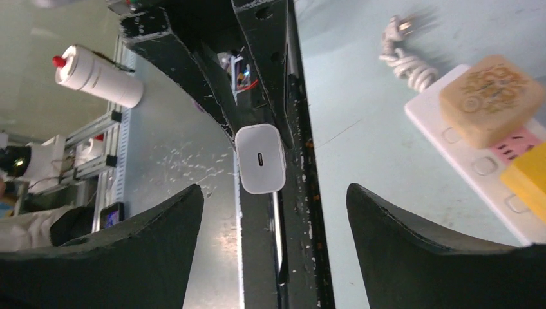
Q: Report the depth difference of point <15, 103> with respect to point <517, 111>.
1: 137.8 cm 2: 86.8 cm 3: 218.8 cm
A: 1
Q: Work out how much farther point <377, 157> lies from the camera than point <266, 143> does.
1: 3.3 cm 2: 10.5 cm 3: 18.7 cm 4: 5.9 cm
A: 3
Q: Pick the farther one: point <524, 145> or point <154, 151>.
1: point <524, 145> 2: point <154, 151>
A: 2
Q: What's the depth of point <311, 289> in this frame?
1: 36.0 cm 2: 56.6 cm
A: 1
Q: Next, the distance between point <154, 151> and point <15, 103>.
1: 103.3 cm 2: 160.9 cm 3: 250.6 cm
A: 2
